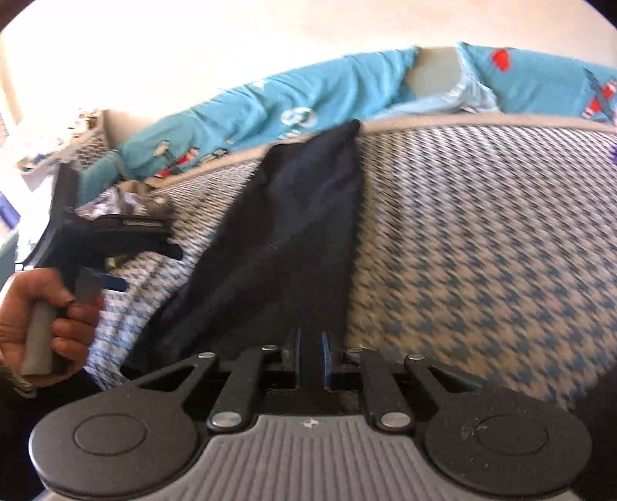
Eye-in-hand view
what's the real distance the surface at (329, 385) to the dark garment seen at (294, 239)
Roughly 0.237 m in a straight line.
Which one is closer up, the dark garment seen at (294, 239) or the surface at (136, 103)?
That would be the dark garment seen at (294, 239).
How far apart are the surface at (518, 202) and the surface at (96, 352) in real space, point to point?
About 0.531 m.
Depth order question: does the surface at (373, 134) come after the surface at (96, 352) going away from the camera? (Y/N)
Y.
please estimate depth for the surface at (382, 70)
Its depth is about 0.463 m.
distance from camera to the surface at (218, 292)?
The camera is 0.277 m from the surface at (218, 292).
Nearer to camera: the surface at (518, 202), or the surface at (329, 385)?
The surface at (329, 385), by the look of it.
